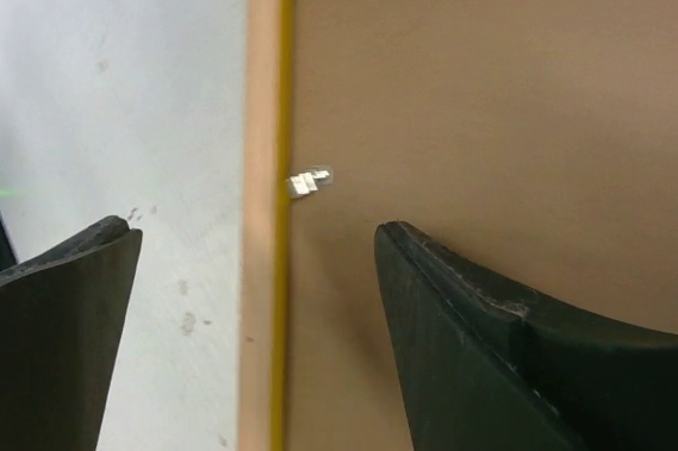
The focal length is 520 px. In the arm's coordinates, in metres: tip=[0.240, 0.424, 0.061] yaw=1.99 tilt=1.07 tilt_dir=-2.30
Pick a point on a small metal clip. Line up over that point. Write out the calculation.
Small metal clip: at (315, 177)
Where the gripper would land: (329, 221)
Offset right in the picture ≈ -0.006 m
Offset up in the picture ≈ 0.016 m
Picture right, in the arm's axes = (cos(yaw), sin(yaw)) = (cos(1.99), sin(1.99)) = (-0.407, 0.913)
Picture up, in the arm's axes = (-sin(yaw), cos(yaw)) = (-0.913, -0.407)
Move = offset right × picture right + offset up × picture up = -0.006 × (-0.407, 0.913) + 0.016 × (-0.913, -0.407) = (-0.012, -0.012) m
Goal = tip + move = (0.240, 0.424) + (-0.012, -0.012) = (0.228, 0.412) m
Length of the move = √((-0.012)² + (-0.012)²) = 0.017 m
Lined up before moving (within 0.02 m)? 0.017 < 0.02, so yes
